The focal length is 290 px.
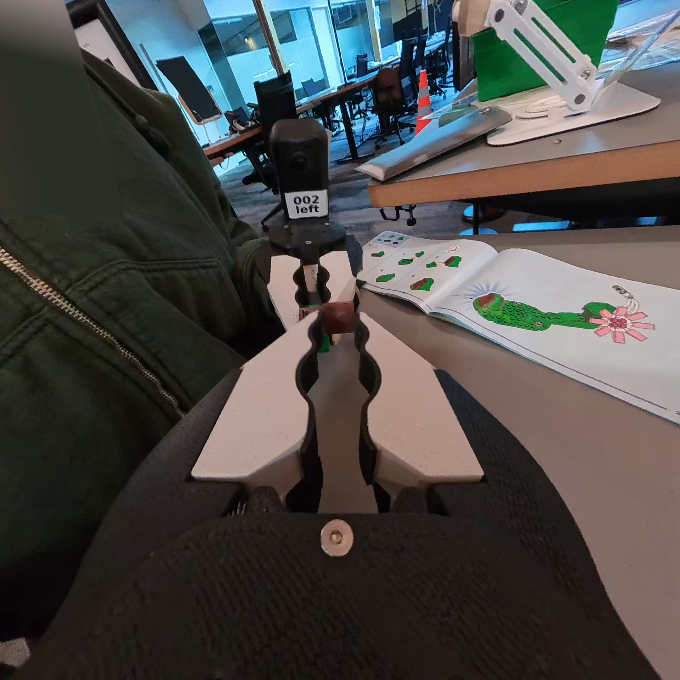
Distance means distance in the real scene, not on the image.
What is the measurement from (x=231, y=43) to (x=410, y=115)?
3592 mm

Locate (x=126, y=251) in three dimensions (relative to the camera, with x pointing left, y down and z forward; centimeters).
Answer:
(16.4, -6.8, 22.0)

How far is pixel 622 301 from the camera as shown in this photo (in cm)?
24.0

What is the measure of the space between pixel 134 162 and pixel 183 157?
3.27 inches

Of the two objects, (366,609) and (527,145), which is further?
(527,145)

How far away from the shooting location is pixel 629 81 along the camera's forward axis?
0.40 metres

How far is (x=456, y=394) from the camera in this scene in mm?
86

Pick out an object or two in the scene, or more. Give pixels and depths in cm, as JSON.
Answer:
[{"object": "orange traffic cone", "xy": [423, 101], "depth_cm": 239.5}]

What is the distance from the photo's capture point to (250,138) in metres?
2.27

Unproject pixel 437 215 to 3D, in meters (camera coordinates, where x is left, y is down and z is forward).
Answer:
(-0.681, -0.872, 1.999)

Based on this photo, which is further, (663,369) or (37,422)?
(663,369)

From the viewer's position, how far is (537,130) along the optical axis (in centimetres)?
35.9

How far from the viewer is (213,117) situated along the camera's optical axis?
87.64 inches

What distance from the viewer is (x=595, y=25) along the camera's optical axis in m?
0.45

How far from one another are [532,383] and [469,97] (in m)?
0.75

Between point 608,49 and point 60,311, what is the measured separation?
100.8 centimetres

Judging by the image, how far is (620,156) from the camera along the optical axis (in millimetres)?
270

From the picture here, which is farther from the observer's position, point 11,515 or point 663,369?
point 663,369
